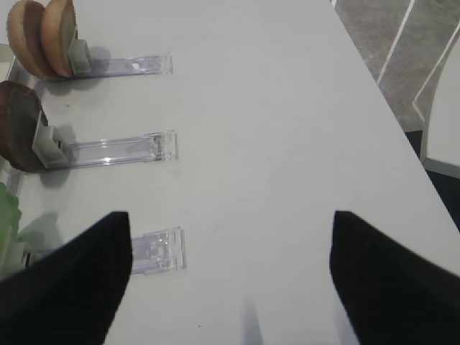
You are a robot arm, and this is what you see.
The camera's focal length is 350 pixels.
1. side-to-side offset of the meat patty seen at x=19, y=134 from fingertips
Left by 17.2 cm.
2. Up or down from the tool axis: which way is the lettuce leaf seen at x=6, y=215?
Down.
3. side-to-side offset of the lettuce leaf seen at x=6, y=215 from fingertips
Left by 16.0 cm.
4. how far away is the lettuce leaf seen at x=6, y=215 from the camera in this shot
Roughly 25.4 cm.
